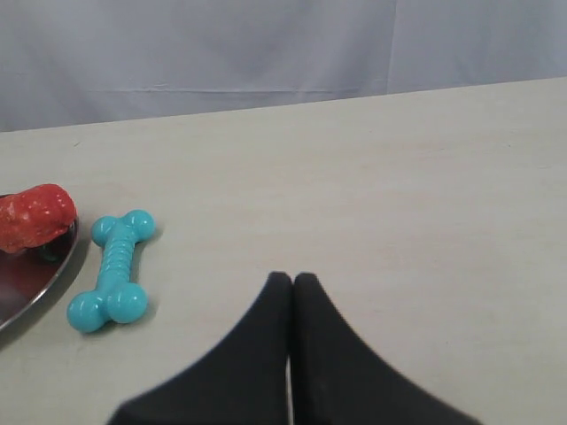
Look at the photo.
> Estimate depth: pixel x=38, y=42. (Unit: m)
The camera is 0.966 m from pixel x=38, y=42.
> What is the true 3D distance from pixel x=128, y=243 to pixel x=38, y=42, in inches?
About 30.7 in.
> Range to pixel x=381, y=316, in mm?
The camera is 327 mm from pixel x=381, y=316.
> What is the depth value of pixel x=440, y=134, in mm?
Pixel x=440, y=134 sits about 539 mm away.
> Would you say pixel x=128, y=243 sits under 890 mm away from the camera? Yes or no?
yes
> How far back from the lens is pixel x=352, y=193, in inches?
Approximately 18.1 in.
